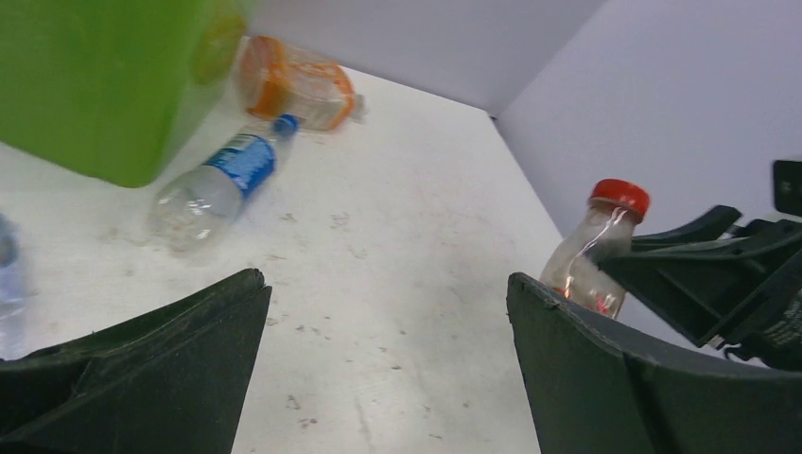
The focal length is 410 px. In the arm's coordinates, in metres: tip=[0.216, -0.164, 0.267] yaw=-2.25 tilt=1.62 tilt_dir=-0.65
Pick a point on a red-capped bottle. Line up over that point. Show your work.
Red-capped bottle: pixel (600, 240)
Going straight down, the gripper lands at: (209, 445)
Offset right in the picture ≈ 0.179 m
Offset up in the picture ≈ 0.107 m
Picture right, in the arm's axes = (cos(yaw), sin(yaw)) = (cos(-2.25), sin(-2.25)) = (-0.628, -0.778)
Picture up, in the arm's axes = (-sin(yaw), cos(yaw)) = (0.778, -0.628)
Move = offset right × picture right + offset up × picture up = 0.179 × (-0.628, -0.778) + 0.107 × (0.778, -0.628) = (-0.029, -0.206) m
New position = tip + move = (0.216, -0.164) + (-0.029, -0.206) = (0.187, -0.370) m
Length of the move = √((-0.029)² + (-0.206)²) = 0.208 m
Lined up to begin with (within 0.02 m)? 0.208 ≥ 0.02, so no
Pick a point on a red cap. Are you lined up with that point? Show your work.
Red cap: pixel (617, 191)
Going straight down, the gripper lands at: (209, 445)
Offset right in the picture ≈ 0.179 m
Offset up in the picture ≈ 0.135 m
Picture right, in the arm's axes = (cos(yaw), sin(yaw)) = (cos(-2.25), sin(-2.25)) = (-0.628, -0.778)
Picture up, in the arm's axes = (-sin(yaw), cos(yaw)) = (0.778, -0.628)
Move = offset right × picture right + offset up × picture up = 0.179 × (-0.628, -0.778) + 0.135 × (0.778, -0.628) = (-0.007, -0.224) m
New position = tip + move = (0.216, -0.164) + (-0.007, -0.224) = (0.209, -0.388) m
Length of the move = √((-0.007)² + (-0.224)²) = 0.224 m
Lined up (within 0.02 m)? 0.224 ≥ 0.02, so no
